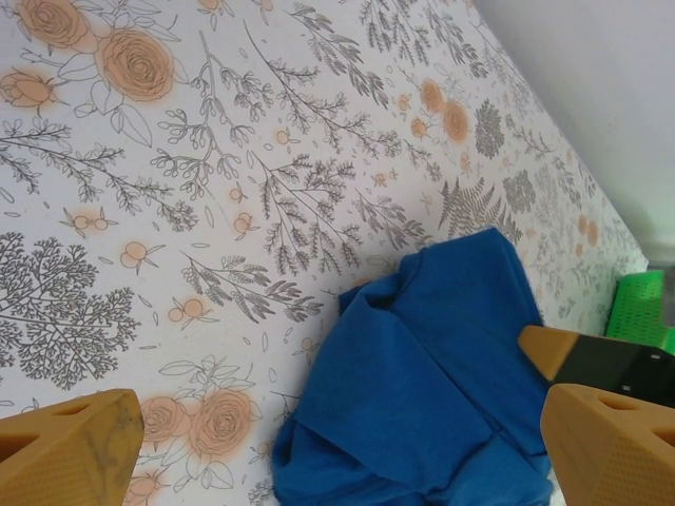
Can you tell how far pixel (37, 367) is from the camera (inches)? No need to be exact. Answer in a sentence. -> I'd estimate 8 inches.
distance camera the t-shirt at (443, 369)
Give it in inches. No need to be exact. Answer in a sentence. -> The depth is 11 inches.
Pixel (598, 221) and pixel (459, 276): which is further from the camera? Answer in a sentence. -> My answer is pixel (598, 221).
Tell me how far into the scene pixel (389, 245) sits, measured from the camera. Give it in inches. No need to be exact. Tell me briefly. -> Maybe 14 inches.
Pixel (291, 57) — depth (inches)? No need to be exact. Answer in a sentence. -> I'd estimate 12 inches.
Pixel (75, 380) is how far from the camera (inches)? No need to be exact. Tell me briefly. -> Around 8 inches.
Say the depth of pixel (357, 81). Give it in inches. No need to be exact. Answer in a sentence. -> It's roughly 13 inches from the lens.
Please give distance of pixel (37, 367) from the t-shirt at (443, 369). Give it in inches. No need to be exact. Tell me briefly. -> roughly 9 inches
